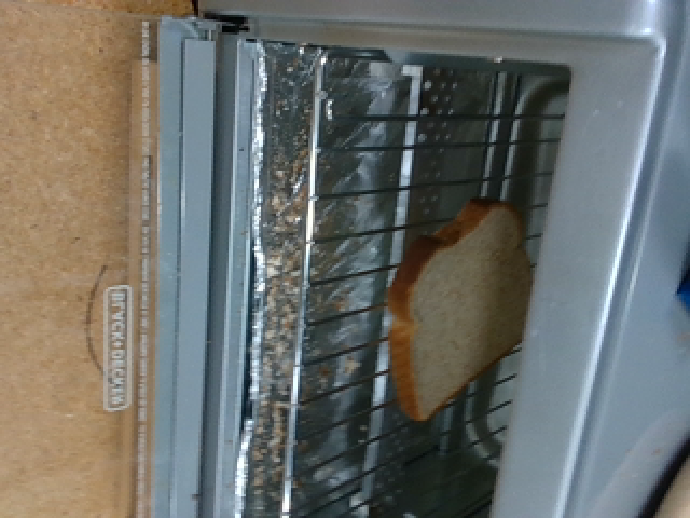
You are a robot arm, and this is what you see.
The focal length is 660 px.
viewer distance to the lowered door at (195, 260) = 30.0 cm.
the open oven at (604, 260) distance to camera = 19.9 cm.
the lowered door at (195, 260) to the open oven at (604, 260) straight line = 17.9 cm.
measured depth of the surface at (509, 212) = 32.8 cm.
